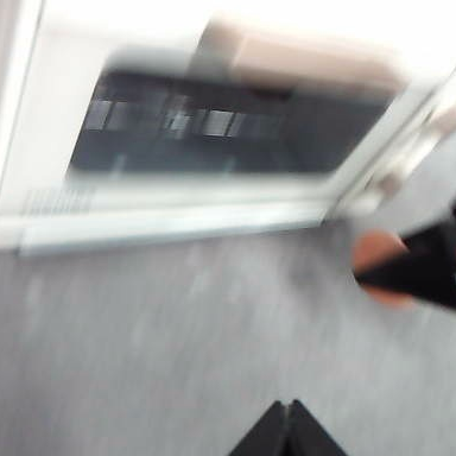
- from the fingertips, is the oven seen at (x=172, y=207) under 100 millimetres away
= no
